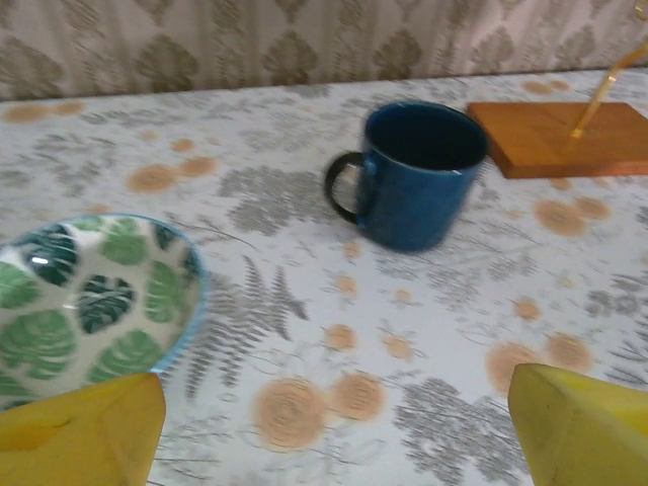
Prompt: Measured horizontally, which side edge of the photo is a longer distance from the green-patterned dish at pixel (104, 293): right or left?
Options: right | left
Response: right

Prompt: To push the green-patterned dish at pixel (104, 293) off the nearer of the photo's left and right edges, which side of it do I poke, left or right?
Options: left | right
Response: right

Prompt: In standard image coordinates, is the x value of the blue mug at pixel (423, 149) greater than half the image width?
Options: yes | no
Response: yes

